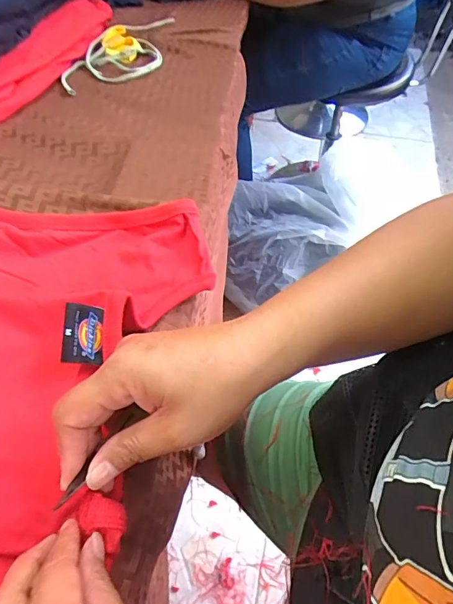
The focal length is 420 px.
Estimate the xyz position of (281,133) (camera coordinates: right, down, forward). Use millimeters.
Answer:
(233, -709, 1777)

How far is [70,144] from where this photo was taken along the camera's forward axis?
0.488 metres

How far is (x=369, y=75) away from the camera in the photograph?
1.008 m

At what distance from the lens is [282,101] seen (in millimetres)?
1041

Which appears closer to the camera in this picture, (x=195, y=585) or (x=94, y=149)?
(x=94, y=149)

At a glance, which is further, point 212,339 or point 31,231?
point 31,231

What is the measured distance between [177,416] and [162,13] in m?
0.822

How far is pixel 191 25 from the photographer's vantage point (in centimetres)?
73.5

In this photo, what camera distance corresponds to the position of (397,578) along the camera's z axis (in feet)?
0.659

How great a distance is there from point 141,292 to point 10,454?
0.143m

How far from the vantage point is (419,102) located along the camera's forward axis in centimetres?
197.4

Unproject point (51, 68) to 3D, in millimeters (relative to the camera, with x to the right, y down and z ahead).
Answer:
(-246, -328, 592)

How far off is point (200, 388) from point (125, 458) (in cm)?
5.7

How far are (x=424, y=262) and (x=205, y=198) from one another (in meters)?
0.236

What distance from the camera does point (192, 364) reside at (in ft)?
0.701

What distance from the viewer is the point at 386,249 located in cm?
26.7

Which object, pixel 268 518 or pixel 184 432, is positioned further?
pixel 268 518

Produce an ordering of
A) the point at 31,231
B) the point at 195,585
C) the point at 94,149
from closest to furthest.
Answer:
the point at 31,231 < the point at 94,149 < the point at 195,585

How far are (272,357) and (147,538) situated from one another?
137mm

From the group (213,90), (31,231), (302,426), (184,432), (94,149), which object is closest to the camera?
(184,432)

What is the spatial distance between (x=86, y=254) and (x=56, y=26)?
466 mm

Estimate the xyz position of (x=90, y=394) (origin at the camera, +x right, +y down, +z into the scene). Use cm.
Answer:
(-6.8, 4.6, 21.2)

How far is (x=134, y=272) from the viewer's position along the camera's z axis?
34.6 cm
